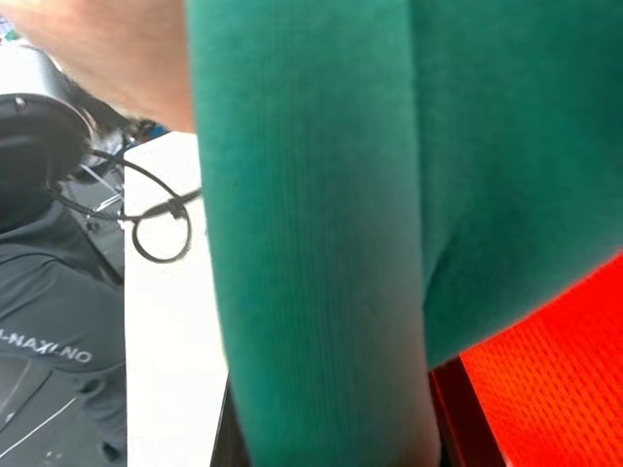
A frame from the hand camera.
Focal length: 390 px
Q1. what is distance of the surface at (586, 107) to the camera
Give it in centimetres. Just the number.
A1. 6

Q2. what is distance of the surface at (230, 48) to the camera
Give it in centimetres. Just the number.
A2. 5

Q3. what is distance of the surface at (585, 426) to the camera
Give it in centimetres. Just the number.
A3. 15

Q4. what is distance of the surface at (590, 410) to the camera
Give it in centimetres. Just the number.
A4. 15

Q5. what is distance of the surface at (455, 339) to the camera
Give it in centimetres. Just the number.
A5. 7

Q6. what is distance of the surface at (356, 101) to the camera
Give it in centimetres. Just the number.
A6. 5

